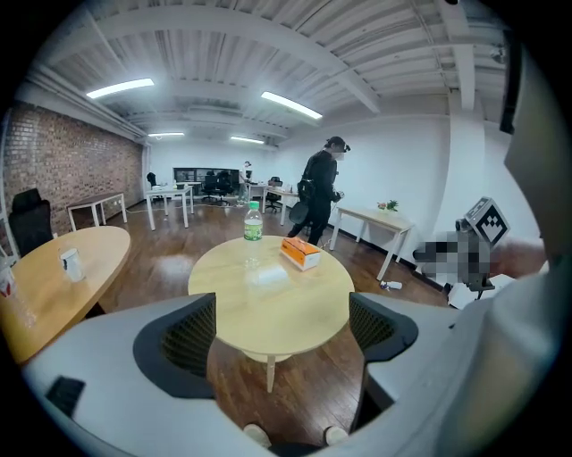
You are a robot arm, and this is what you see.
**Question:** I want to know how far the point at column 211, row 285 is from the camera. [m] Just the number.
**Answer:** 0.37

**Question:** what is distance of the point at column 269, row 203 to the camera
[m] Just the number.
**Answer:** 5.19

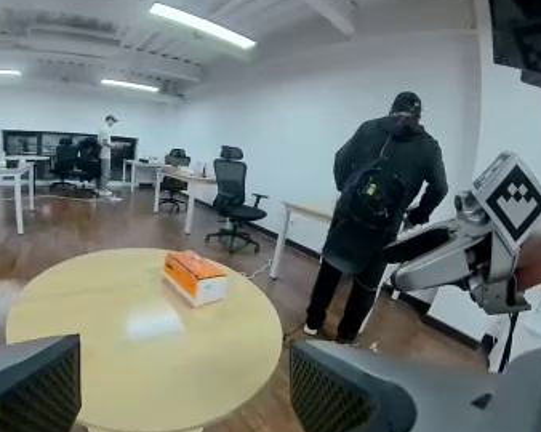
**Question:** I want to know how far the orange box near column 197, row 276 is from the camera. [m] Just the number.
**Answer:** 0.49

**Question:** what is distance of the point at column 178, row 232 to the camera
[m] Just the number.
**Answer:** 3.08

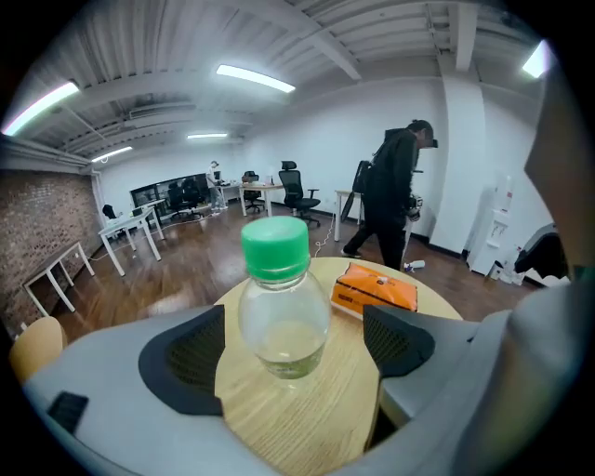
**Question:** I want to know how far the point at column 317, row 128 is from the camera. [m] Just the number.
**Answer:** 2.54

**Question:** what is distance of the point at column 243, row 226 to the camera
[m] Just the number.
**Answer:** 2.85

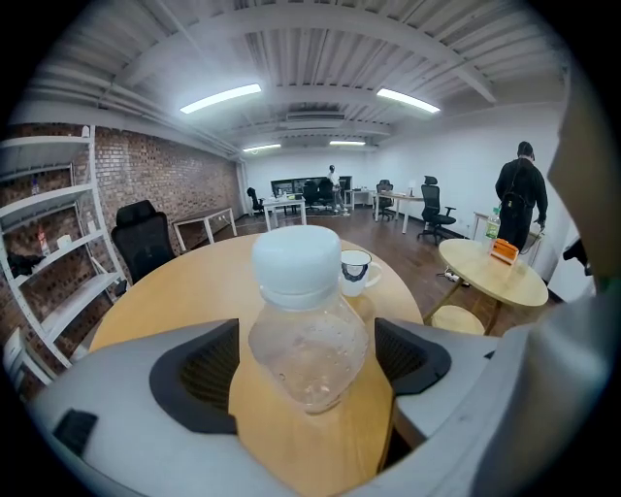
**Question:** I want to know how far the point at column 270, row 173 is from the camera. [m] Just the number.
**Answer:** 5.59

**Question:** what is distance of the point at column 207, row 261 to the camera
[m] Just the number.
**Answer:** 0.56

